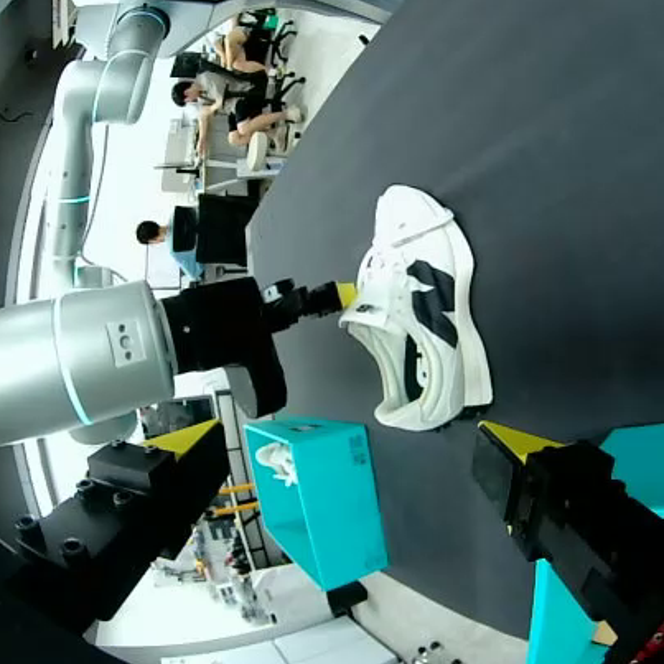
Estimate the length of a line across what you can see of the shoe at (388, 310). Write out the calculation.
Actual span ≈ 14.1 cm
Edge pixels: (339, 318), (468, 299)
Apparent span = √((468 − 339)² + (318 − 299)²) = 130 px
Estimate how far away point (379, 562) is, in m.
0.506
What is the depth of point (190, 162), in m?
3.259
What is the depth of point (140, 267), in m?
2.925
